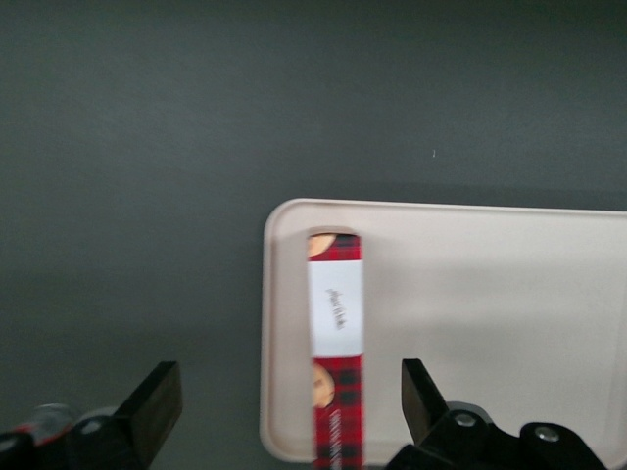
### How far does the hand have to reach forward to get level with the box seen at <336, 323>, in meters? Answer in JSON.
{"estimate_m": 0.116}

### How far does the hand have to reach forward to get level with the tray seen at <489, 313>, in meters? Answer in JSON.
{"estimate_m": 0.199}

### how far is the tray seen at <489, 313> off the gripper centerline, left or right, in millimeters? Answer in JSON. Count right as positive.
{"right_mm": 182}

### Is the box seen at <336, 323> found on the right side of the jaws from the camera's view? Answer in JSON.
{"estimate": true}

